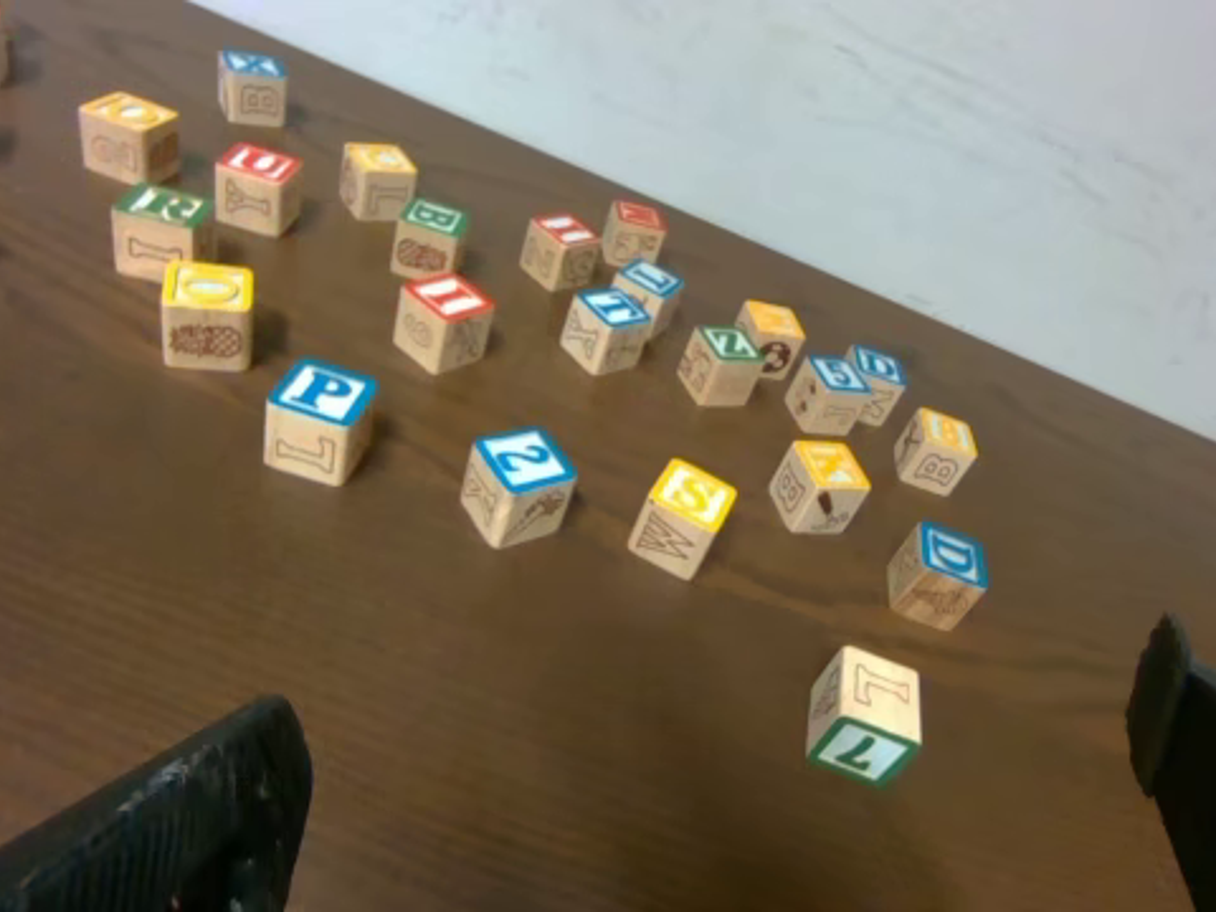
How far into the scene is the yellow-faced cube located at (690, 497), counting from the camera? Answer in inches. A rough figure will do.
13
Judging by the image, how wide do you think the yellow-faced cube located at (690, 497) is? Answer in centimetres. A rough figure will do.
3
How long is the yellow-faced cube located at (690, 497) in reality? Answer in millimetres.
42
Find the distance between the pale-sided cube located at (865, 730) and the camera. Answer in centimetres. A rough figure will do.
27
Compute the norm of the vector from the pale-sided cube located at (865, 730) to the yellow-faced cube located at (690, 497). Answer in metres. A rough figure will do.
0.11
